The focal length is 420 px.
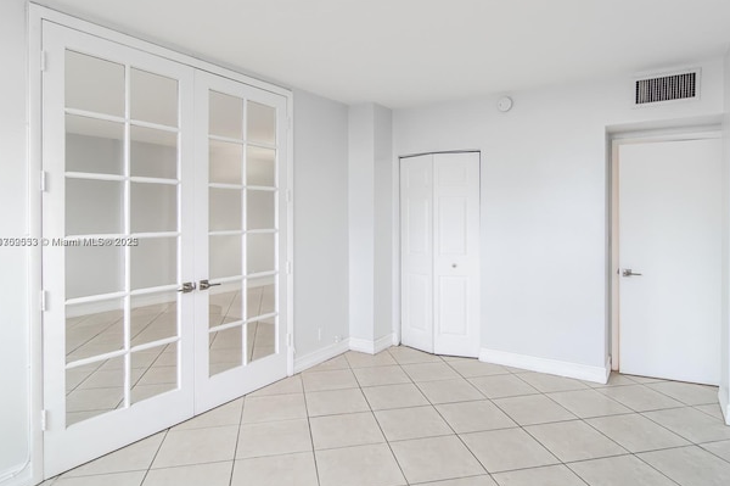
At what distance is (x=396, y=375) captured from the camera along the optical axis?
3857 mm

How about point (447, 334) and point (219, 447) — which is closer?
point (219, 447)

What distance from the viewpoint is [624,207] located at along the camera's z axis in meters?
3.74

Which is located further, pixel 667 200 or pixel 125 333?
pixel 667 200

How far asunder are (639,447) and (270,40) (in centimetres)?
353

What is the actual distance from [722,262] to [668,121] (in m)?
1.20

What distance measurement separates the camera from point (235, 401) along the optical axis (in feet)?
10.9

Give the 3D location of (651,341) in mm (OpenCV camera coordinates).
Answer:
(2537, 873, 3675)

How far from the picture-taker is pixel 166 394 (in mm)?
2881

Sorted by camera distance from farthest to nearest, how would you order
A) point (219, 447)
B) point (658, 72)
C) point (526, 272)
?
1. point (526, 272)
2. point (658, 72)
3. point (219, 447)

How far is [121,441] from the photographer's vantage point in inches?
104

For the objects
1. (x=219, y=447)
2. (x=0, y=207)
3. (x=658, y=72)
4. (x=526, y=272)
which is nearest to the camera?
(x=0, y=207)

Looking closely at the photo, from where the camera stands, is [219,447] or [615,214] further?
[615,214]

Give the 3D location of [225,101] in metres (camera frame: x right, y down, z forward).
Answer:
(-1.08, -1.10, 3.27)

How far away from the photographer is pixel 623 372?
3803 mm

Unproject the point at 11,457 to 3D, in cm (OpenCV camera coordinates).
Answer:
(-182, 111, 219)

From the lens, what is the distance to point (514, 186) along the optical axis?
157 inches

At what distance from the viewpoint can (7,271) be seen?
2.20 m

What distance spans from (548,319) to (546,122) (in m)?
1.81

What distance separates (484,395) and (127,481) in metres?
2.53

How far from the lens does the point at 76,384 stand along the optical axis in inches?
97.2

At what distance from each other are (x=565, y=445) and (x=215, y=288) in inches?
103

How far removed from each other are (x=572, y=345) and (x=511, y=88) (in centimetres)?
240
